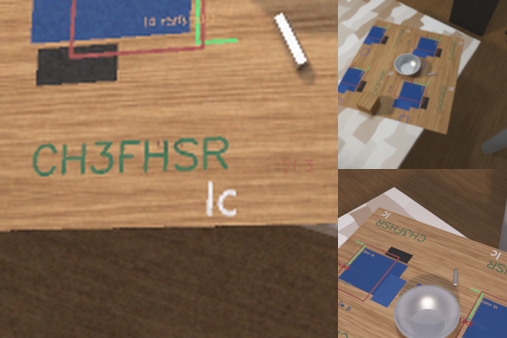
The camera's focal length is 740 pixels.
Which is nearest the camera out of the spot at [211, 130] and the spot at [268, 245]?
Answer:
The spot at [211, 130].
Depth reading at the spot at [30, 124]?
Answer:
About 40.9 centimetres.
What's the range from the camera to the spot at [256, 85]?
Answer:
About 38.4 centimetres.
depth from camera for the spot at [13, 128]
Answer:
About 41.1 centimetres.
Looking at this photo, what's the depth of the spot at [143, 7]?
Answer:
About 41.1 centimetres.
What's the distance between the spot at [268, 245] and the spot at [256, 85]?
Answer:
About 85.3 centimetres.
